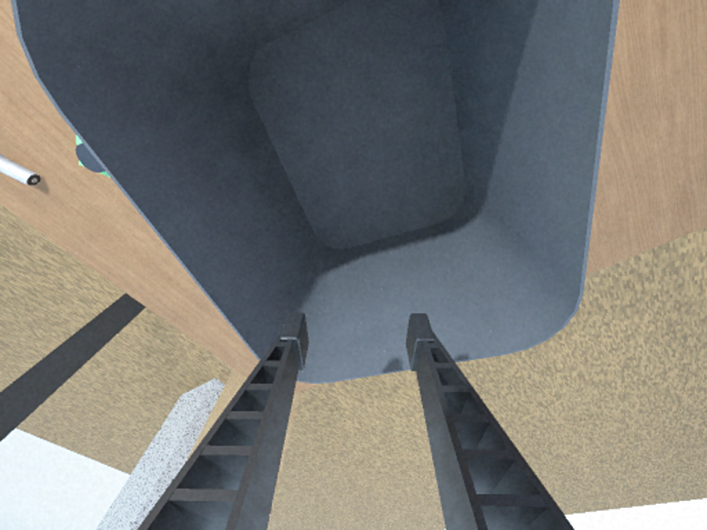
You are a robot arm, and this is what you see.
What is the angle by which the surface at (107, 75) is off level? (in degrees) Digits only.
90
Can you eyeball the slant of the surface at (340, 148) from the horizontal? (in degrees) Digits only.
0
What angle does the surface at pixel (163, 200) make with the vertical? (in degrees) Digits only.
0
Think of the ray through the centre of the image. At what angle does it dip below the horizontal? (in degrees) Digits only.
57
